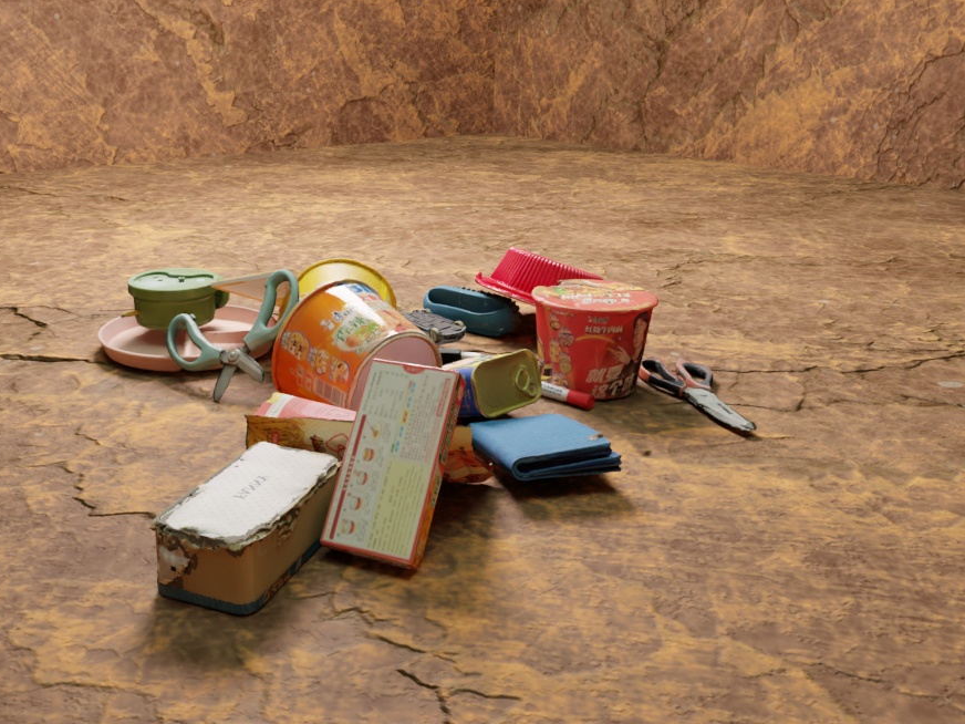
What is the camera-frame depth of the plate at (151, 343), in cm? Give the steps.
Edges: (97, 336), (252, 323)
Actual size across the line of sight ≈ 19.9 cm
Size in pixels = √((252 - 97)² + (336 - 323)²) = 156 px
Focal length ≈ 1020 px
Depth = focal length × actual size / size in pixels = 1020 × 19.9 / 156 = 130.1 cm
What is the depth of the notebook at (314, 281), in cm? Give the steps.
Edges: (212, 284), (394, 291)
Actual size across the line of sight ≈ 23.3 cm
Size in pixels = √((394 - 212)² + (291 - 284)²) = 182 px
Depth = focal length × actual size / size in pixels = 1020 × 23.3 / 182 = 130.6 cm
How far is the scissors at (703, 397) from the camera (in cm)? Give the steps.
Edges: (641, 363), (755, 425)
Actual size across the line of sight ≈ 14.3 cm
Size in pixels = √((755 - 641)² + (425 - 363)²) = 130 px
Depth = focal length × actual size / size in pixels = 1020 × 14.3 / 130 = 112.2 cm
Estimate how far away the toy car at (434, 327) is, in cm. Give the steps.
Edges: (402, 314), (464, 335)
Actual size across the line of sight ≈ 8.3 cm
Size in pixels = √((464 - 402)² + (335 - 314)²) = 65 px
Depth = focal length × actual size / size in pixels = 1020 × 8.3 / 65 = 130.2 cm
